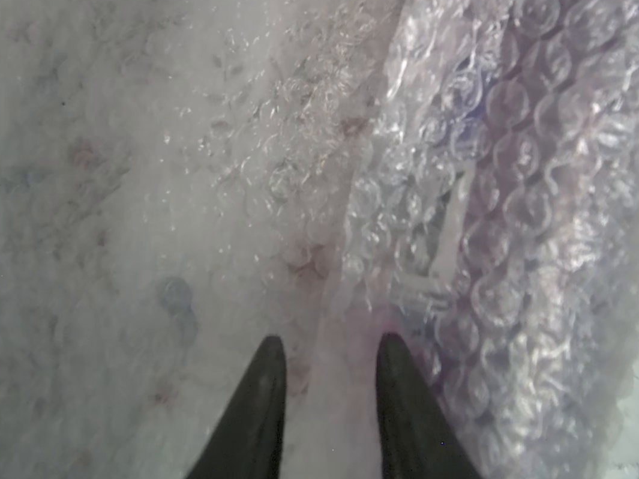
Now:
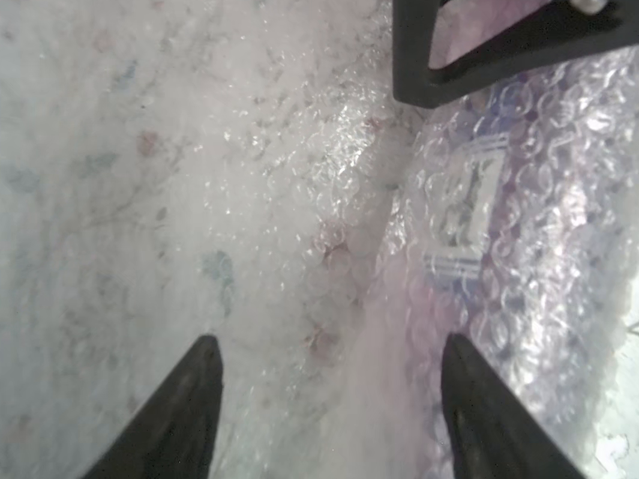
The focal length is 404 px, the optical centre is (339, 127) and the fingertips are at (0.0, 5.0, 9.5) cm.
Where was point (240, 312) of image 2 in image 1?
[192, 344]
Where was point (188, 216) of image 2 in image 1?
[125, 236]
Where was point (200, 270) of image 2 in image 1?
[143, 298]
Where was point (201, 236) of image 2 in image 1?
[142, 258]
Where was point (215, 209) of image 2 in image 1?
[157, 226]
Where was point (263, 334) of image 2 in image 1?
[219, 368]
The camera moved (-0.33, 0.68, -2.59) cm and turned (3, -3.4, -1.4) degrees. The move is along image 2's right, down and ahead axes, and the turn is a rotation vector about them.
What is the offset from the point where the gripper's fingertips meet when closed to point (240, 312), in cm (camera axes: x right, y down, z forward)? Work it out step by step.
Same point in image 1: (192, 344)
Lens distortion: small
Corrected for the turn = (192, 344) rotated by (-3, 3.4, 1.4) degrees = (209, 364)
Shift in y = 364 - 312 = 52 px
Pixels from centre = 364 - 127 = 237 px
Depth = (focal length · move down - pixels from centre · move ahead) / shift = (404 · 0.68 - 237 · (-2.59)) / 52 = (274.72 - (-613.83)) / 52 = 888.55 / 52 = 17.1 cm
Right of the camera ≈ -4.1 cm
Down from the camera ≈ 7.3 cm
Offset = (right, down, depth) - fingertips = (-4.1, 7.3, 17.1) - (0.0, 5.0, 9.5) = (-4.1, 2.3, 7.6) cm
Would the fingertips close on that exact spot? no
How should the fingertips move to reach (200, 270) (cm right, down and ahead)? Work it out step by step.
Same point in image 1: (143, 298)
Lens distortion: small
Corrected for the turn = (143, 298) rotated by (-3, 3.4, 1.4) degrees = (163, 314)
Shift in y = 314 - 270 = 44 px
Pixels from centre = 314 - 127 = 187 px
Depth = (focal length · move down - pixels from centre · move ahead) / shift = (404 · 0.68 - 187 · (-2.59)) / 44 = (274.72 - (-484.33)) / 44 = 759.05 / 44 = 17.3 cm
Right of the camera ≈ -5.9 cm
Down from the camera ≈ 5.7 cm
Offset = (right, down, depth) - fingertips = (-5.9, 5.7, 17.3) - (0.0, 5.0, 9.5) = (-5.9, 0.7, 7.8) cm
Would the fingertips close on that exact spot? no
